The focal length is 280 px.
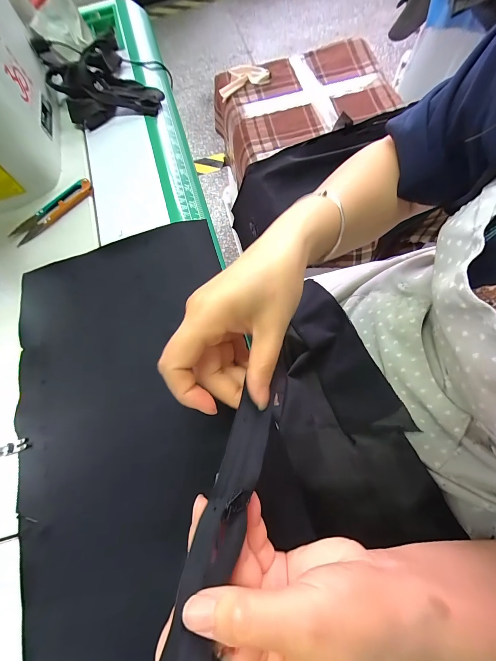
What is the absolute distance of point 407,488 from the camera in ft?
0.926

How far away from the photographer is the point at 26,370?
25.7cm

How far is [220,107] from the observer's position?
2.567 ft

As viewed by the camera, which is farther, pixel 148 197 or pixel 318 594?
pixel 148 197

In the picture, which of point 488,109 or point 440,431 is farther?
point 440,431

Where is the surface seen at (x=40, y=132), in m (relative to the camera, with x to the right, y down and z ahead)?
(-0.229, -0.218, 0.308)

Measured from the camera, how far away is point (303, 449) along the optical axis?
1.031 feet

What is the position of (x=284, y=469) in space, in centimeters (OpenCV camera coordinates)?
(4.0, 15.1, 30.4)

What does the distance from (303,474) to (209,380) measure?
0.185 metres

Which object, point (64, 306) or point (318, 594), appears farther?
point (64, 306)

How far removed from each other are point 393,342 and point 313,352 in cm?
9.9

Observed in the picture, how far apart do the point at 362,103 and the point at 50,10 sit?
0.676 m

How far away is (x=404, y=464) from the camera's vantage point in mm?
292

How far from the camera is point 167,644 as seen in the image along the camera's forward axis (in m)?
0.126

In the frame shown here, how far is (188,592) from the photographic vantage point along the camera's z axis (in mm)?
135

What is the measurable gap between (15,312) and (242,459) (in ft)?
0.879

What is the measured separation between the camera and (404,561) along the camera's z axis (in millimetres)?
170

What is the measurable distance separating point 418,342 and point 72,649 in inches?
14.64

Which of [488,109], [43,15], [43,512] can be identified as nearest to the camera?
[488,109]

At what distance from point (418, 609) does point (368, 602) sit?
0.101 feet

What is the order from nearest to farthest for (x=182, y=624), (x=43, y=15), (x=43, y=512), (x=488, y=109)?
(x=182, y=624) → (x=488, y=109) → (x=43, y=512) → (x=43, y=15)

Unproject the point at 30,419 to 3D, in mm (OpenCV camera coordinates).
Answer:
(-187, 77, 240)

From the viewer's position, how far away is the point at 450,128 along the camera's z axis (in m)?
0.206
